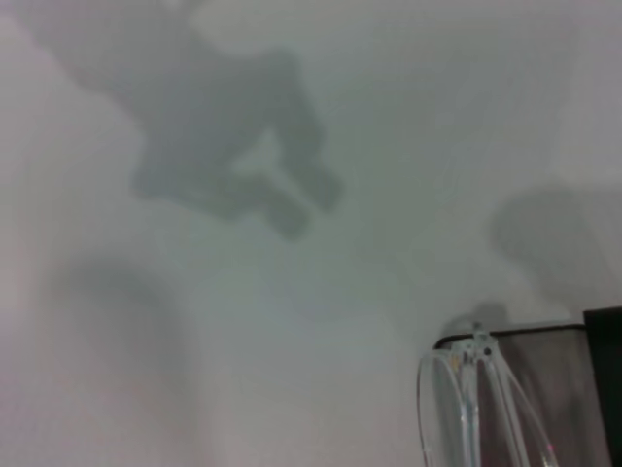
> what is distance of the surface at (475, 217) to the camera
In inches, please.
Estimated at 10.5 inches.
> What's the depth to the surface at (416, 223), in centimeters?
That's 26.7 centimeters.
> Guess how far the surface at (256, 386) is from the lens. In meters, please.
That's 0.251 meters.
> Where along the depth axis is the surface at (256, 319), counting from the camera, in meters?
The camera is 0.258 meters from the surface at (256, 319).
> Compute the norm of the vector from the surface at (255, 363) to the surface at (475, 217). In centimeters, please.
Somewhere around 11.8 centimeters.
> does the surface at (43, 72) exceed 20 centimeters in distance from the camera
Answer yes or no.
Yes
